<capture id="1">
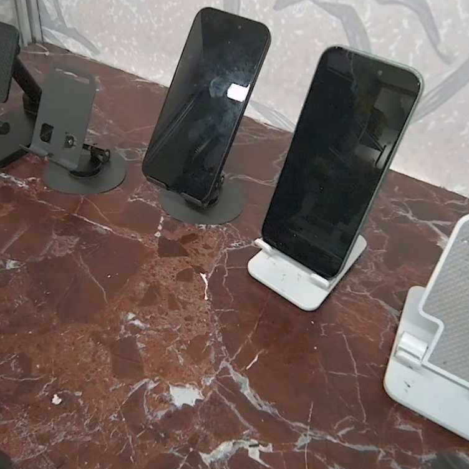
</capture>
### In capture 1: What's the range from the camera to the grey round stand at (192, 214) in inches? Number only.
15.9

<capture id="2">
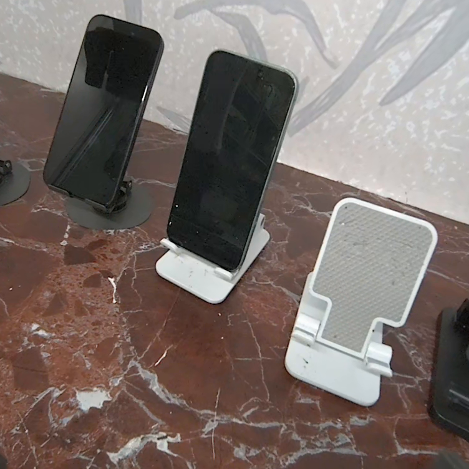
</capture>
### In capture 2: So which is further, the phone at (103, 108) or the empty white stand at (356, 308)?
phone

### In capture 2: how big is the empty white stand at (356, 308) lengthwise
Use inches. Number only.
4.8

